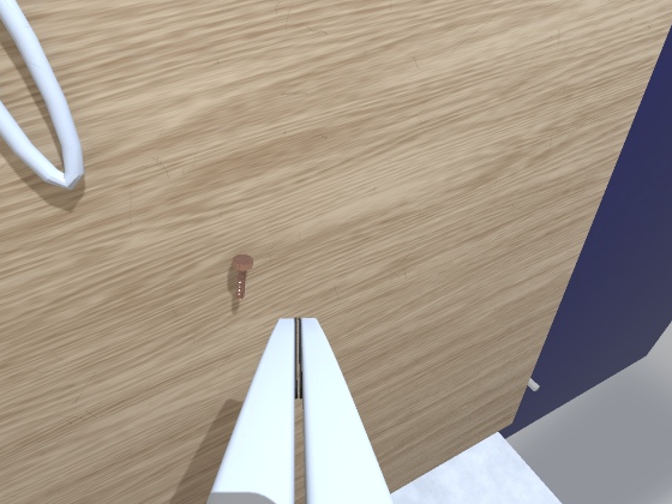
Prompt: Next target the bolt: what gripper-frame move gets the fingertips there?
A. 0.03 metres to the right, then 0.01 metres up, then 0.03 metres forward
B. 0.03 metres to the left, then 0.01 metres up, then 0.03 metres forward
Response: B.

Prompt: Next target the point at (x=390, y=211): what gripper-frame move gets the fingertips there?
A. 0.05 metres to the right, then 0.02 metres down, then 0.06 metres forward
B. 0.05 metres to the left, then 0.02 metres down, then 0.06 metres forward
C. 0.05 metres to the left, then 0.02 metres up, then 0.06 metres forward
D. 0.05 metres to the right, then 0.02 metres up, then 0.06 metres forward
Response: D.

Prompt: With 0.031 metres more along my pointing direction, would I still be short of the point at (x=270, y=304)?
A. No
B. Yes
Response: B.

